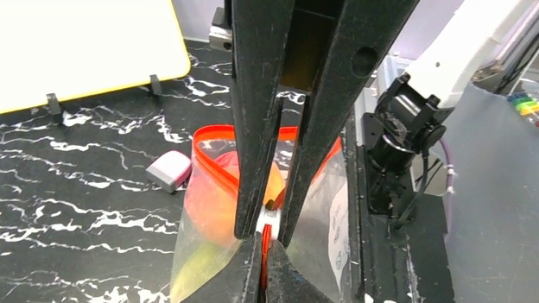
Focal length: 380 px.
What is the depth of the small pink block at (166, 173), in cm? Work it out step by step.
Real span ≈ 5.6 cm
Opposite edges: (156, 184), (185, 155)
Apparent span = √((185 − 156)² + (184 − 155)²) = 41 px
Depth = focal length × real span / apparent span = 380 × 5.6 / 41 = 51.9 cm
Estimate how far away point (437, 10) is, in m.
0.673
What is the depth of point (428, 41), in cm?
72.0
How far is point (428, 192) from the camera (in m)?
0.556
